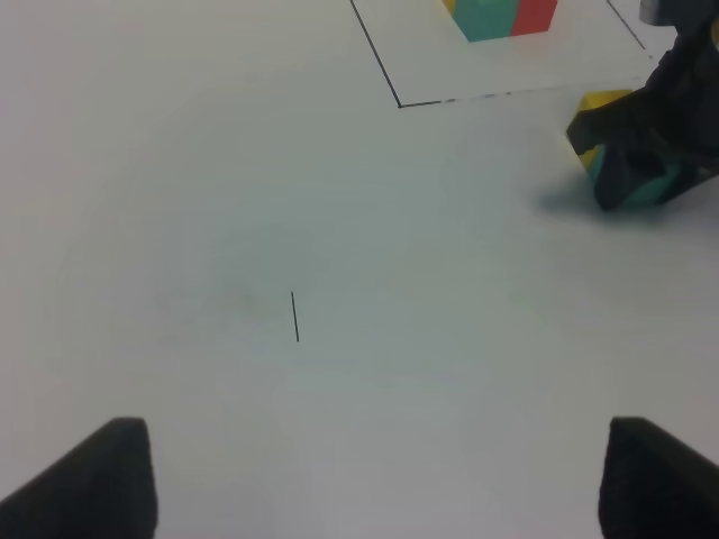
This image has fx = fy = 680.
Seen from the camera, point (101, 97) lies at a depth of 51.7 centimeters.
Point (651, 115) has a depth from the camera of 40.6 centimeters.
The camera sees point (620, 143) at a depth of 42.5 centimeters.
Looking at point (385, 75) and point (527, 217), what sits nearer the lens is point (527, 217).
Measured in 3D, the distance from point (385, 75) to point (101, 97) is 22.1 centimeters.
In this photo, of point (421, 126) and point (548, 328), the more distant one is point (421, 126).
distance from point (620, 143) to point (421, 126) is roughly 15.7 centimeters
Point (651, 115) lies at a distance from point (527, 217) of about 10.7 centimeters.
